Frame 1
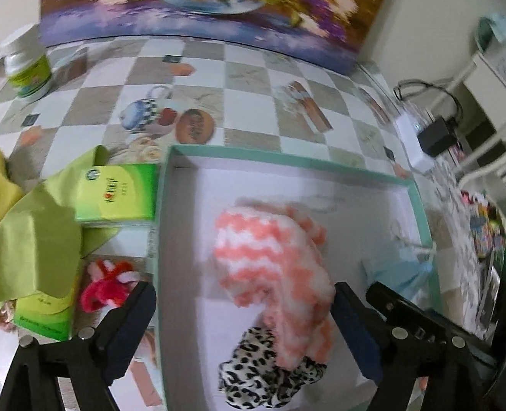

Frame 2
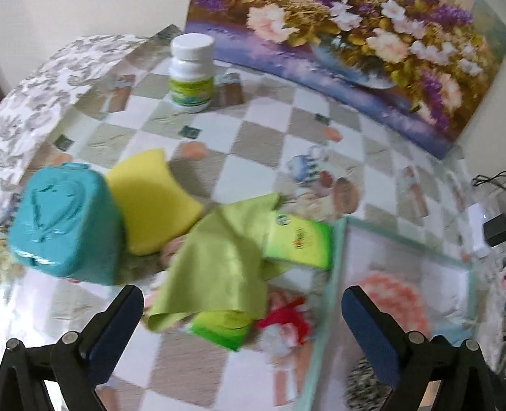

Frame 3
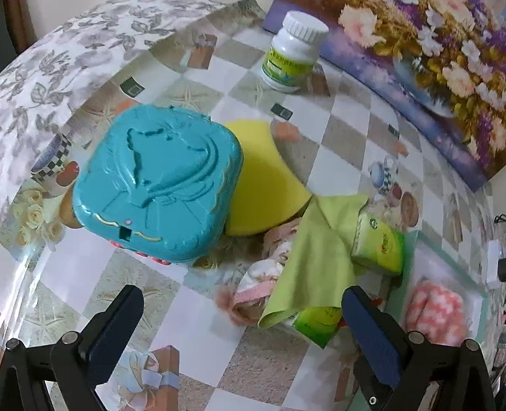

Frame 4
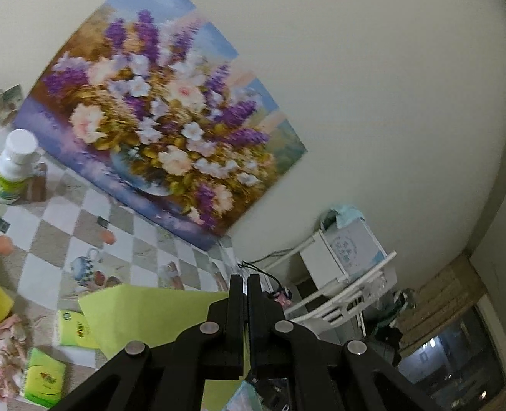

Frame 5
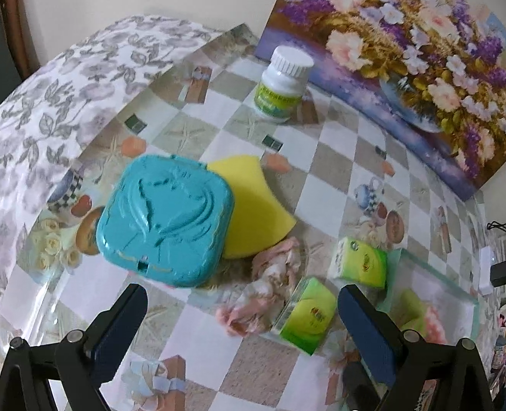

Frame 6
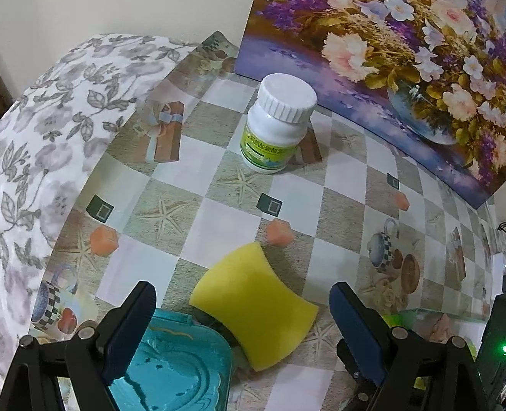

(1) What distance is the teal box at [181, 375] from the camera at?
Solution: I'd say 9.6 cm.
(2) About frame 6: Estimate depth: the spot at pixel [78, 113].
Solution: Somewhere near 25.1 cm.
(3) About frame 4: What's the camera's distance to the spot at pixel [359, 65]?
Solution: It's 49.5 cm away.
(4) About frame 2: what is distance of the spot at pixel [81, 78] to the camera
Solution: Roughly 30.8 cm from the viewpoint.
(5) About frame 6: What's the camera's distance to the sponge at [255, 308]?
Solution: Around 17.7 cm.
